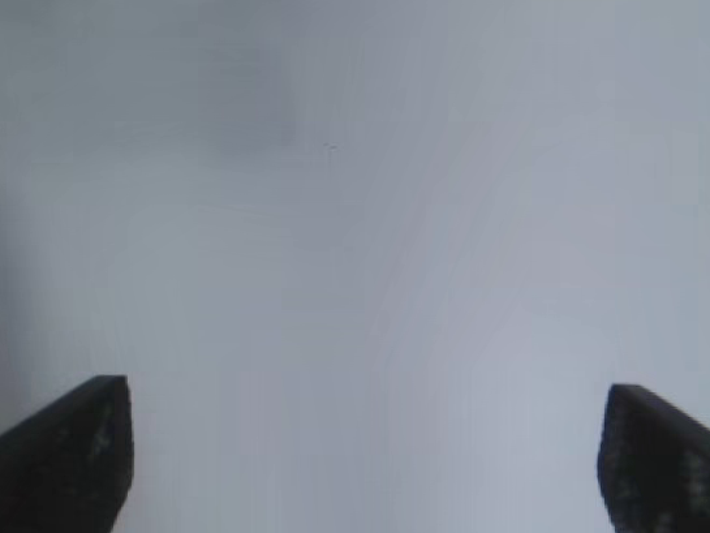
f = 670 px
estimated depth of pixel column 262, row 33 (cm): 27.8
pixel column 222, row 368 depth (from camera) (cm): 29.4
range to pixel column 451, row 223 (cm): 29.2
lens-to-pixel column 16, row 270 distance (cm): 28.6
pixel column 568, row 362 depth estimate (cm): 30.1
